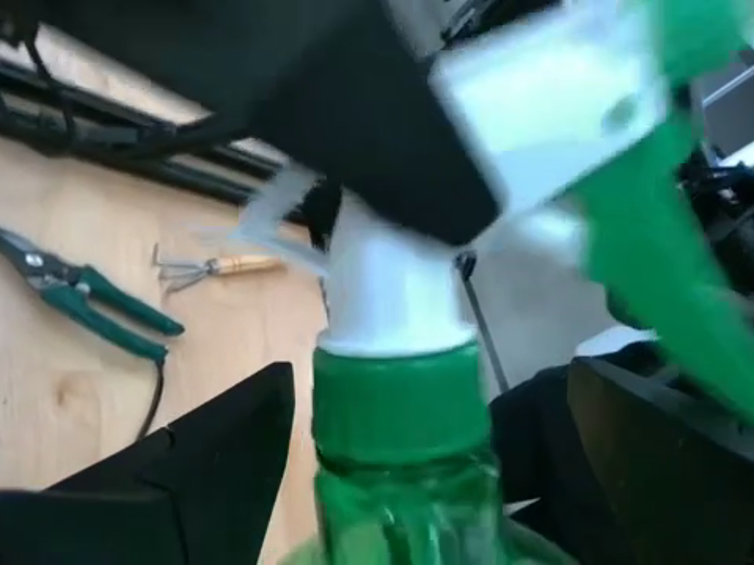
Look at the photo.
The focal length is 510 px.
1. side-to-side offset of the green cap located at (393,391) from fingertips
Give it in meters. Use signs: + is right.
-0.008
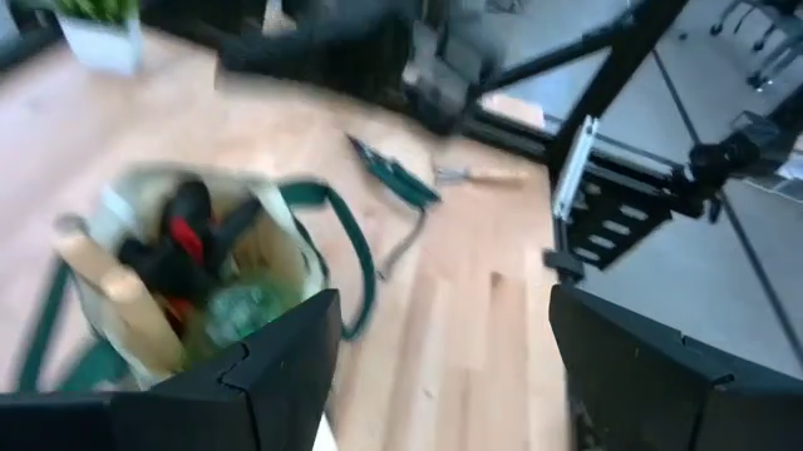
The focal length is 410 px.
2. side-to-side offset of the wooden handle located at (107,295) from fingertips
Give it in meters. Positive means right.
-0.181
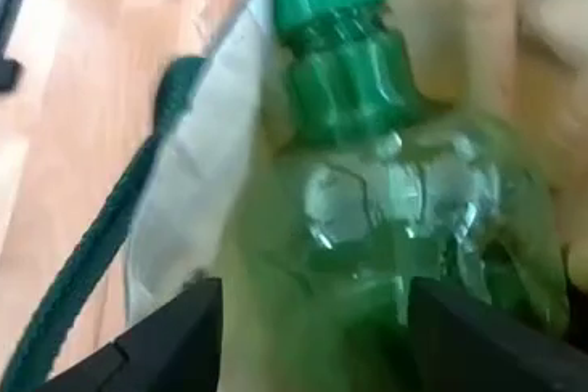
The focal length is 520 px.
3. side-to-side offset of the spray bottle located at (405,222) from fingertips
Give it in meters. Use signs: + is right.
0.020
